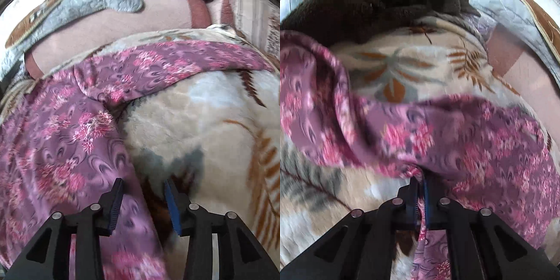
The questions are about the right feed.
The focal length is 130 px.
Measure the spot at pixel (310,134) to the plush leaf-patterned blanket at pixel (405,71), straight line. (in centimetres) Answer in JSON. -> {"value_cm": 15.3}
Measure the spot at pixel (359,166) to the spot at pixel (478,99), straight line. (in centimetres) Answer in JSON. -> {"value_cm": 17.7}
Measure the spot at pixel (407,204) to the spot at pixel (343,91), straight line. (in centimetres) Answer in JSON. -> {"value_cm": 9.9}
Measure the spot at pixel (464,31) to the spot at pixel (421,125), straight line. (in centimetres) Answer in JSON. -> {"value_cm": 35.5}
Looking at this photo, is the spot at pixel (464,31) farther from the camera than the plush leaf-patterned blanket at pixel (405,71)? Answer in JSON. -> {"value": true}
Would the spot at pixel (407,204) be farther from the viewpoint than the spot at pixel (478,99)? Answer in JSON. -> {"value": false}
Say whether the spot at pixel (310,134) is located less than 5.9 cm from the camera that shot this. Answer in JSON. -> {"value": false}
